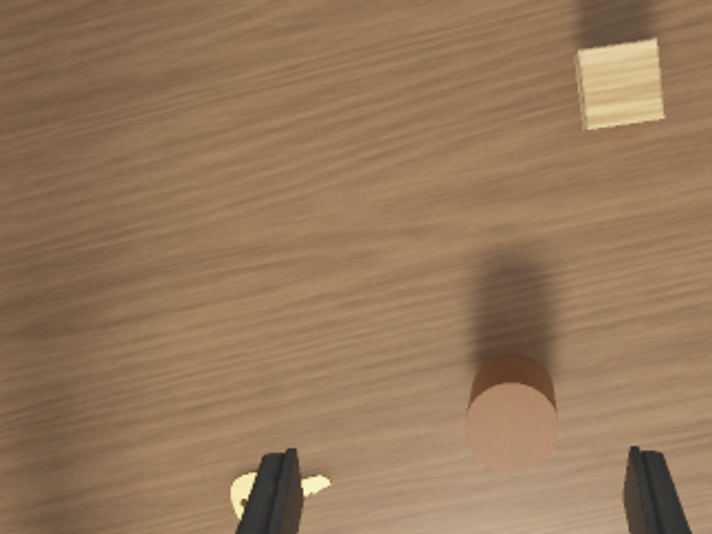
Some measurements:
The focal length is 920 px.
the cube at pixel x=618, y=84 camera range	13 inches
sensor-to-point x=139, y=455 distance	16 inches
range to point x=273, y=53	15 inches
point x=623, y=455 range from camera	15 inches
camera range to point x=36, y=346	16 inches
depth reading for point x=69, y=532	17 inches
